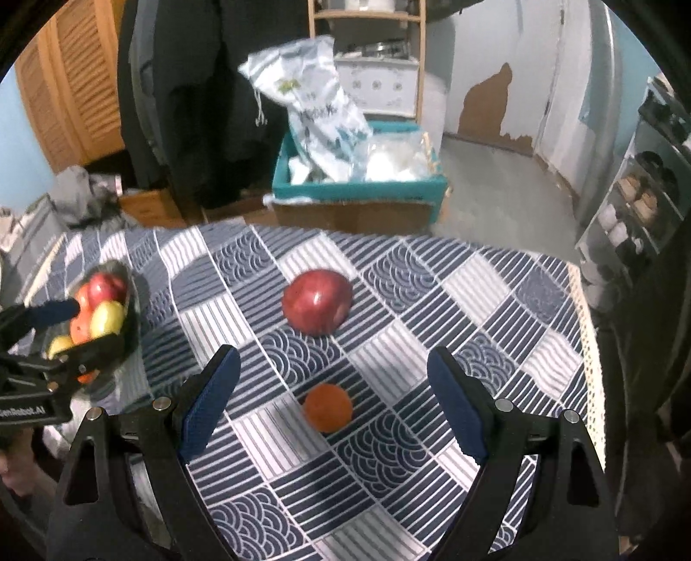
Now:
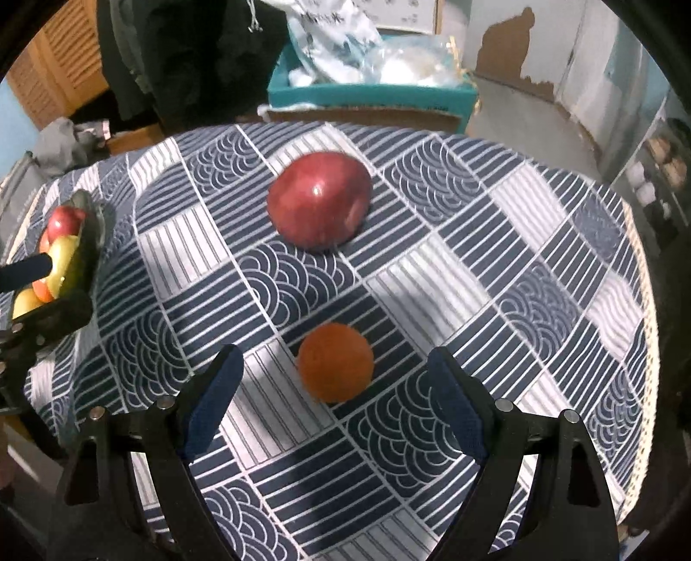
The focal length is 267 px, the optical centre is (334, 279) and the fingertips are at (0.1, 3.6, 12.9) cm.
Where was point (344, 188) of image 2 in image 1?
[334, 298]
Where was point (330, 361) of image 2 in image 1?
[325, 407]
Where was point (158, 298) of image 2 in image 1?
[199, 363]
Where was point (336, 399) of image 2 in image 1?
[329, 431]
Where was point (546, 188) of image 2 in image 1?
[492, 272]
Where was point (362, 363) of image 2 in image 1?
[346, 409]
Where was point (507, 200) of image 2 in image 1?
[457, 287]
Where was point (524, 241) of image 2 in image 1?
[469, 318]
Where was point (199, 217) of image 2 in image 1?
[227, 304]
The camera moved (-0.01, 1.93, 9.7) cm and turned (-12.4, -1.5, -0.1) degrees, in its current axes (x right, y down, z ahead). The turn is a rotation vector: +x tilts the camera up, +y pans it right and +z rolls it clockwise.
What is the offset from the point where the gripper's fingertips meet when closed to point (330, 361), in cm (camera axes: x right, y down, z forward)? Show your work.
Match in image 1: (325, 407)
Lens distortion: too large to triangulate
Estimated depth ≈ 13.9 cm
Right of the camera ≈ -0.2 cm
Down from the camera ≈ 4.5 cm
From the fingertips = (right, down, depth) - fingertips = (-0.2, 4.5, 13.9) - (0.1, 3.6, 12.9) = (-0.3, 0.9, 1.0) cm
Would closing now pinch that exact spot? maybe
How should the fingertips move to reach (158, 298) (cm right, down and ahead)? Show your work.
Match in image 1: (199, 363)
Lens distortion: too large to triangulate
Estimated depth ≈ 18.8 cm
Right of the camera ≈ -14.7 cm
Down from the camera ≈ 1.6 cm
From the fingertips = (right, down, depth) - fingertips = (-14.7, 1.6, 18.8) - (0.1, 3.6, 12.9) = (-14.8, -2.0, 5.9) cm
Would closing now pinch that exact spot? no
